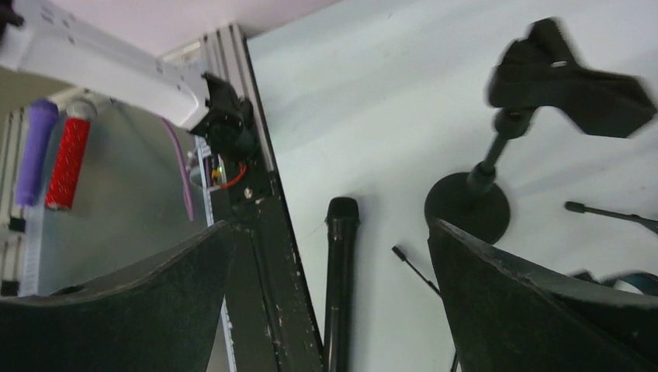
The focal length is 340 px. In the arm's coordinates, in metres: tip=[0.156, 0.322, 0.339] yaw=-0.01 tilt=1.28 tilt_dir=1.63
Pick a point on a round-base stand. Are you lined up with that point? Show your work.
Round-base stand: at (480, 217)
Spot straight below the gripper: (385, 291)
Error right in the picture ≈ 0.131 m
Error up in the picture ≈ 0.089 m
Picture right, in the arm's axes = (cos(yaw), sin(yaw)) = (cos(-0.01), sin(-0.01)) = (1.000, -0.010)
Picture up, in the arm's axes = (-sin(yaw), cos(yaw)) = (0.010, 1.000)
Move = error right * picture right + error up * picture up = 0.131 * (1.000, -0.010) + 0.089 * (0.010, 1.000) = (0.132, 0.088) m
Target = tip + move = (0.156, 0.322) + (0.132, 0.088) = (0.288, 0.410) m
Distance to move = sqrt(0.132^2 + 0.088^2) = 0.159 m
Lined up (within 0.02 m)? 0.159 >= 0.02, so no
